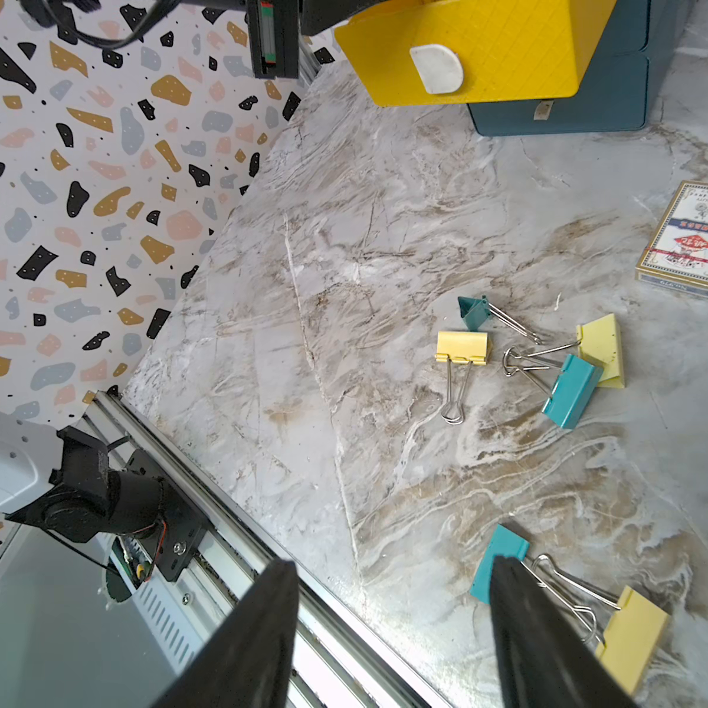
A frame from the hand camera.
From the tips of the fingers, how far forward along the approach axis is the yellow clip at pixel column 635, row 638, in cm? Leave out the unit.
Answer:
8.0
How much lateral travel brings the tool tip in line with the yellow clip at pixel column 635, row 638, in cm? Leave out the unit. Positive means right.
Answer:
14.3
